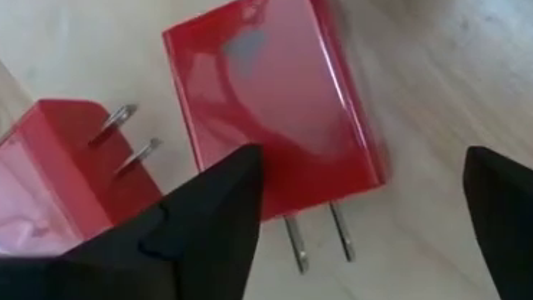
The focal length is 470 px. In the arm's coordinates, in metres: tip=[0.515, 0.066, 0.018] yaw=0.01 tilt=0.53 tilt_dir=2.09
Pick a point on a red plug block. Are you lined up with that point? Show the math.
Red plug block: at (274, 93)
Where the gripper would land: (367, 164)
Offset right in the image ≈ -0.020 m
Offset up in the image ≈ 0.016 m
Image right, in the arm's axes = (cos(yaw), sin(yaw)) = (cos(0.01), sin(0.01)) = (1.000, 0.010)
Image up, in the arm's axes = (-sin(yaw), cos(yaw)) = (-0.010, 1.000)
Move = offset right × image right + offset up × image up = -0.020 × (1.000, 0.010) + 0.016 × (-0.010, 1.000) = (-0.020, 0.016) m
Goal = tip + move = (0.515, 0.066) + (-0.020, 0.016) = (0.495, 0.082) m
Distance to move = √((-0.020)² + 0.016²) = 0.026 m
Lined up (within 0.02 m)? 0.026 ≥ 0.02, so no
